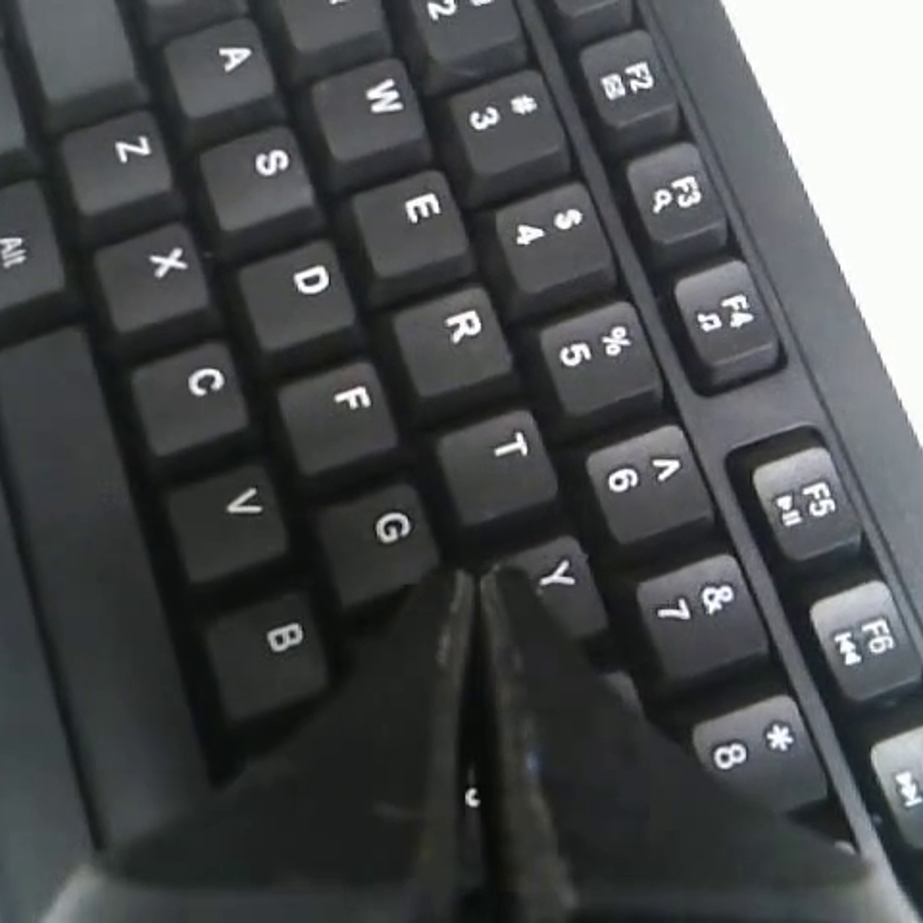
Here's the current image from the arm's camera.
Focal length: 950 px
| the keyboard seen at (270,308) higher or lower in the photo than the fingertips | higher |
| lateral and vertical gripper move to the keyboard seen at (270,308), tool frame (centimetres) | left by 2.9 and up by 4.2 |
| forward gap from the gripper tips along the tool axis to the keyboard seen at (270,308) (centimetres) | 3.1 |
